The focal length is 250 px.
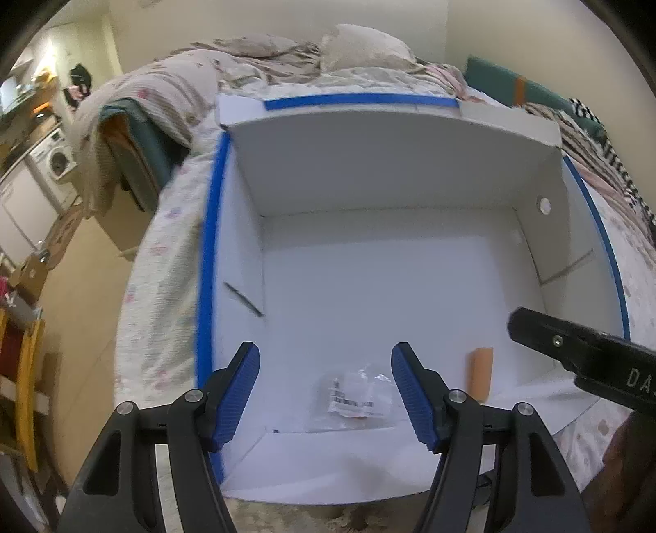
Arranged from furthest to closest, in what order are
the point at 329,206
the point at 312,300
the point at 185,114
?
the point at 185,114
the point at 329,206
the point at 312,300

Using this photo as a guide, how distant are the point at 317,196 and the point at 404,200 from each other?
9.3cm

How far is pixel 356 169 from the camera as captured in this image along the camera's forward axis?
0.672 ft

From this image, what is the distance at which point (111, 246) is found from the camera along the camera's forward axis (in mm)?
1022

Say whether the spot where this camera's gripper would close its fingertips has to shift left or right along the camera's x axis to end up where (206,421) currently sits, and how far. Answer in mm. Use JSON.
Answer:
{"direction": "left", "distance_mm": 36}

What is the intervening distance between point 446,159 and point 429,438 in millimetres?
219

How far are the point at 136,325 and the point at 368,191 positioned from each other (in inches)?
11.81

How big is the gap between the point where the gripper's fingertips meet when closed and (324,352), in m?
0.09

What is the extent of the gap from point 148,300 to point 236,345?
0.599ft

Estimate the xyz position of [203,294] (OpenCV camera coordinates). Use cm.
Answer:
(-5.9, 0.7, 11.3)

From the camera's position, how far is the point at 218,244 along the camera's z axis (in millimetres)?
130

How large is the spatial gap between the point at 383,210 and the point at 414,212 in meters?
0.04

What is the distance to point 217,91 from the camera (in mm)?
622

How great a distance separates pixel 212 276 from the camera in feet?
0.40

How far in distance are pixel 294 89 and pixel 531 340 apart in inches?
37.42

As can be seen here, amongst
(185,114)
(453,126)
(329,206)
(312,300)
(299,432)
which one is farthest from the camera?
(185,114)

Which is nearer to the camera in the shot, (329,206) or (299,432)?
(299,432)

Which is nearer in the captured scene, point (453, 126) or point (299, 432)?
point (453, 126)

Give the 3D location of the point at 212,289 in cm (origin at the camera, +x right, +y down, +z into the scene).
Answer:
(-5.7, 0.5, 11.9)

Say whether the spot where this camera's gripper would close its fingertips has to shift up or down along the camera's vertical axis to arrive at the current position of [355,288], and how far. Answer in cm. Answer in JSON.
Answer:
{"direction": "up", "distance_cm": 2.6}

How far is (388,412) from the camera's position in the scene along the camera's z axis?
0.18 m

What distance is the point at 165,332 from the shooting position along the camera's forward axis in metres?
0.23

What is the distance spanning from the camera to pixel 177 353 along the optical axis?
0.722ft

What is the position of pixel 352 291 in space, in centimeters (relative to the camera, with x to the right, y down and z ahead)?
(2.5, 1.1, 23.2)

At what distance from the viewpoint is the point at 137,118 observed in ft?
0.91

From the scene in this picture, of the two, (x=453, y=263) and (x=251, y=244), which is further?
(x=453, y=263)

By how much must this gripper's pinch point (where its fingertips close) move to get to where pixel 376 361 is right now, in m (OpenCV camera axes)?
(0.045, 0.037, 0.078)
